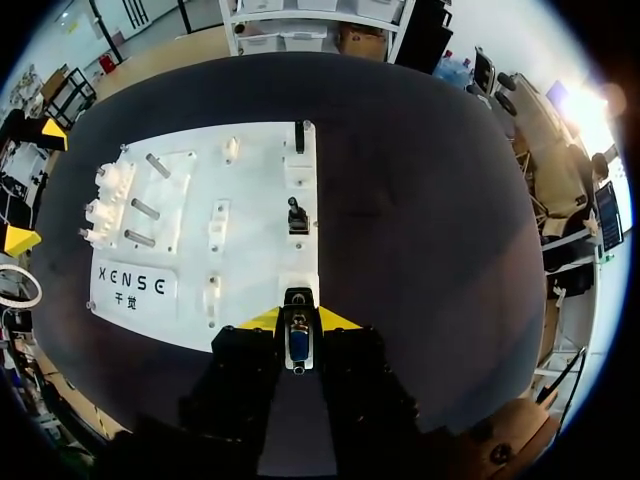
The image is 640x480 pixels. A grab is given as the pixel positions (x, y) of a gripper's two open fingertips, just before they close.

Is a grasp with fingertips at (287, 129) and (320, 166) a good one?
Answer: Yes

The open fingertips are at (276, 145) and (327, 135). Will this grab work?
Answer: Yes

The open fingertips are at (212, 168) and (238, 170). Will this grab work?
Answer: No

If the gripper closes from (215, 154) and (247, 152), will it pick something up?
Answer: Yes

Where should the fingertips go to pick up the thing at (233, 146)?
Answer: [[217, 151], [246, 149]]

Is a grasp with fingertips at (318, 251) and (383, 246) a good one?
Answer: No

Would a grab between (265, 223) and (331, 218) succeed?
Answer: Yes

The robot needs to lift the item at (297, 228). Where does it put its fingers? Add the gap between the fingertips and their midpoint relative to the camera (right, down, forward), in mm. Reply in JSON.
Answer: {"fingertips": [[276, 223], [321, 222]], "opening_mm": 38, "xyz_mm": [-8, -9, 180]}

